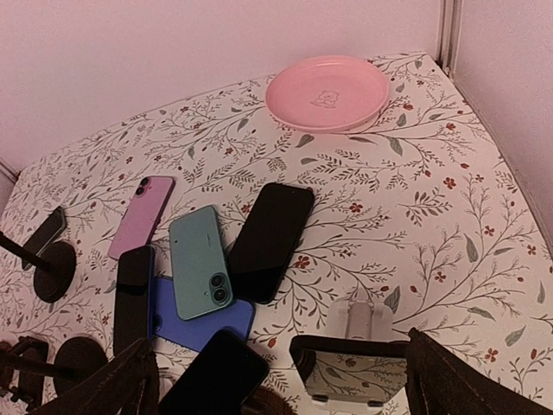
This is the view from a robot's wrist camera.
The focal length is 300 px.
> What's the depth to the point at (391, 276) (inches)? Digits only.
11.3
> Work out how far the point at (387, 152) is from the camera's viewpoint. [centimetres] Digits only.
37.2
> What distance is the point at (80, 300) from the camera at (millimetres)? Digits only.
360
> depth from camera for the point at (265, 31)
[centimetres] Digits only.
45.7
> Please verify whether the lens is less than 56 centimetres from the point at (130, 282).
yes
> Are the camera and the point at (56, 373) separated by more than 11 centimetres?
yes
